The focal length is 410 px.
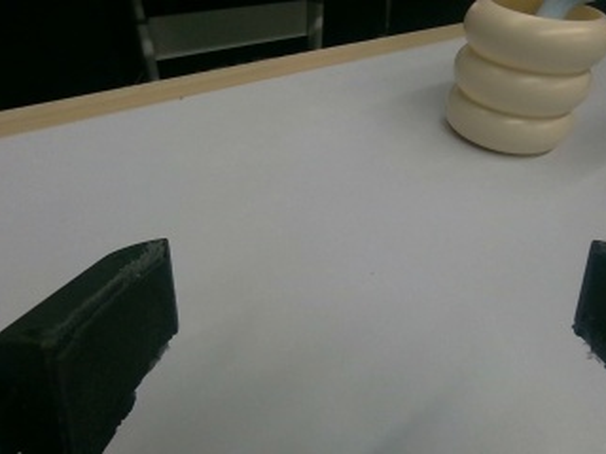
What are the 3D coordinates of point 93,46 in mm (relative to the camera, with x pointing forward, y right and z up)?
(1277, -620, 540)

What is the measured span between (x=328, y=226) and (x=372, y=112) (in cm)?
15.8

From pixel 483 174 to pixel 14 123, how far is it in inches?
15.54

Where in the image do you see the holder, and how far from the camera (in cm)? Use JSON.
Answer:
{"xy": [527, 80], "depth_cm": 27.1}

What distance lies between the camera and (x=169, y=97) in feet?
1.392

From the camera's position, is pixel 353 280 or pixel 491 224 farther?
pixel 491 224

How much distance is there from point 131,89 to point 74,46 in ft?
3.472

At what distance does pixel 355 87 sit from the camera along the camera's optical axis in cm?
40.0

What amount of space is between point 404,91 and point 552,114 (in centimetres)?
15.0

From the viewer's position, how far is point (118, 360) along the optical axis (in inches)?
2.74

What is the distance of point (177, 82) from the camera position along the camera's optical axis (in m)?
0.455

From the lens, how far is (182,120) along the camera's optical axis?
0.342 metres

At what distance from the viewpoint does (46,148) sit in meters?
0.307

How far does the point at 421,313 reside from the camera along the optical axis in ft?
0.666

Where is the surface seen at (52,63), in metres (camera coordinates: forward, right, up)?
(1.313, -0.759, 0.498)

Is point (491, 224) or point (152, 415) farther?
point (491, 224)

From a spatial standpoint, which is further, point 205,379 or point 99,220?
point 99,220

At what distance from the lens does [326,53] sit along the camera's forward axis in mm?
531
